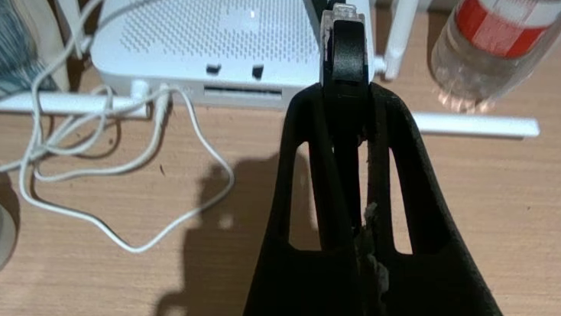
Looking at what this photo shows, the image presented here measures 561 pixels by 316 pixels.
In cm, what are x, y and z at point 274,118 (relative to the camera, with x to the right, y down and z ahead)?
(-0.4, -2.9, 36.9)

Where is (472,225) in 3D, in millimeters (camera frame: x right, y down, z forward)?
(128, 45, 331)

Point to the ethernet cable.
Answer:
(160,116)

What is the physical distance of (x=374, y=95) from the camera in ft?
0.382

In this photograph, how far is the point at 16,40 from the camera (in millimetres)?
317

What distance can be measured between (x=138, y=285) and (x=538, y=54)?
0.300m

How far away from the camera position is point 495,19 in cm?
31.0

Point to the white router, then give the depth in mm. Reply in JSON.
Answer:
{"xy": [195, 24], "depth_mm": 360}

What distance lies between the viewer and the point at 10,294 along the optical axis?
30.2 cm

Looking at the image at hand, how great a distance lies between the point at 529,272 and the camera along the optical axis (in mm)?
318

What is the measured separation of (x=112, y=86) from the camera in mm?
351

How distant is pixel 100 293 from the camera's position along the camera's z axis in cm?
30.4

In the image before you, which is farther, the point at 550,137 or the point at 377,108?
the point at 550,137

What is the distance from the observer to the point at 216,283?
0.308 m

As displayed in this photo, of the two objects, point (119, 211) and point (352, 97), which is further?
point (119, 211)

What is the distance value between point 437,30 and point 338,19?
1.079 feet

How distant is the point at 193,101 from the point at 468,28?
0.200 m

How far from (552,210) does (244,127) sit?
0.732 ft
